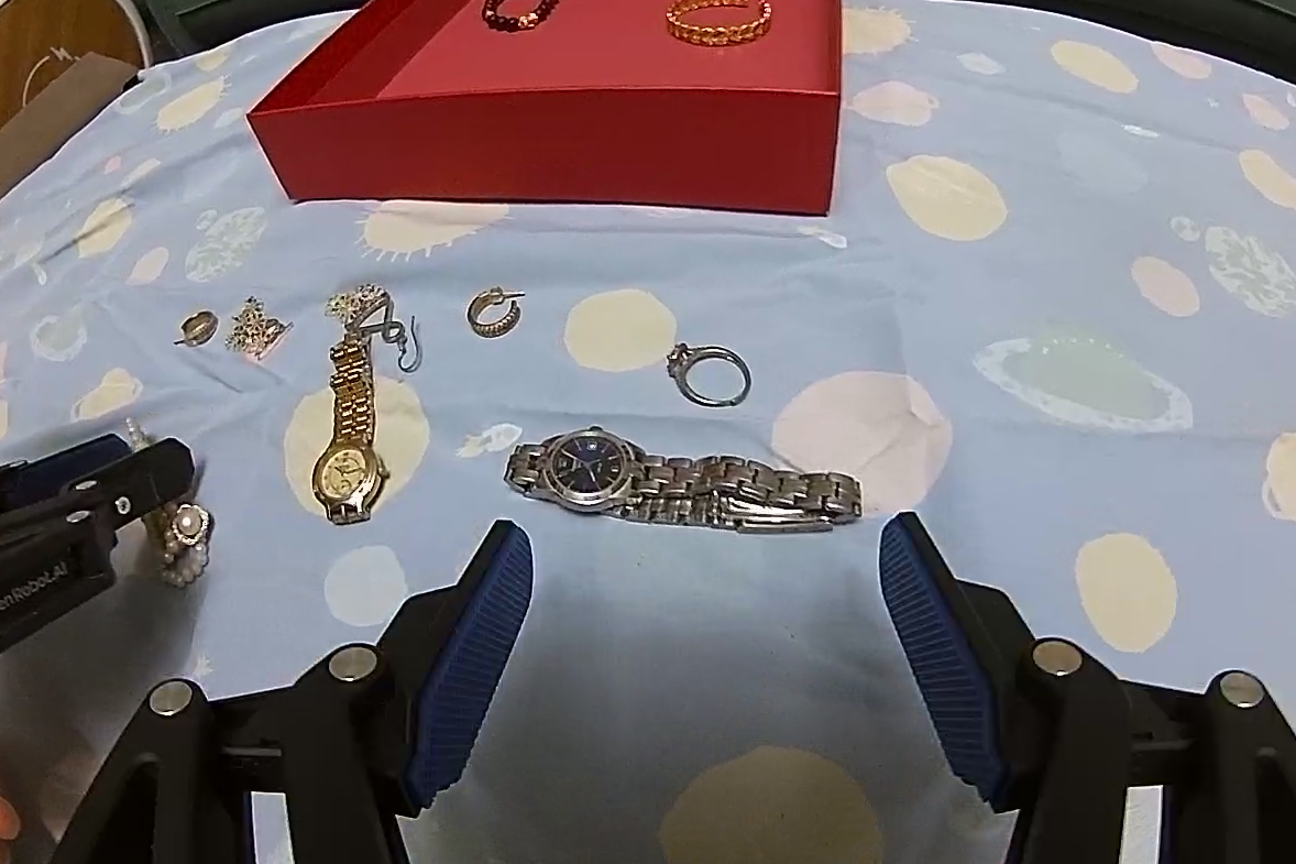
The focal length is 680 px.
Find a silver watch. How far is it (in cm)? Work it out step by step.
Position in the image: (588, 470)
Endpoints: (509, 457), (861, 510)
Apparent size = sqrt((861 - 509)^2 + (510 - 457)^2) = 356 px
Actual size: about 9.3 cm
Distance = focal length * actual size / apparent size = 680 * 9.3 / 356 = 17.8 cm
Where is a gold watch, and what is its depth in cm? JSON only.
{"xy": [349, 476], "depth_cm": 17.4}
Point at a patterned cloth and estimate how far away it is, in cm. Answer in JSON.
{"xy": [1193, 365], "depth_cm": 18.1}
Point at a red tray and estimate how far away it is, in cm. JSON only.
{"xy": [416, 102], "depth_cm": 21.4}
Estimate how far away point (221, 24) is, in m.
0.909
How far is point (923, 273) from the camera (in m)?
0.212
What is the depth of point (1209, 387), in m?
0.176
